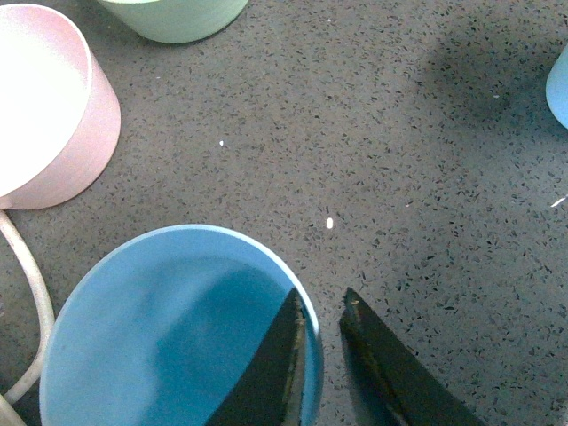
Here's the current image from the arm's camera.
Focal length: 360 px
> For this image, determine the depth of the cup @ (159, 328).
Roughly 0.147 meters
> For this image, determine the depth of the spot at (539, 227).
Roughly 0.174 meters
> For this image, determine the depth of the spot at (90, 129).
Roughly 0.186 meters
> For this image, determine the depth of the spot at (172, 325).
Roughly 0.153 meters
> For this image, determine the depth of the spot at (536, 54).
Roughly 0.197 meters
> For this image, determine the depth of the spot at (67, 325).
Roughly 0.104 meters
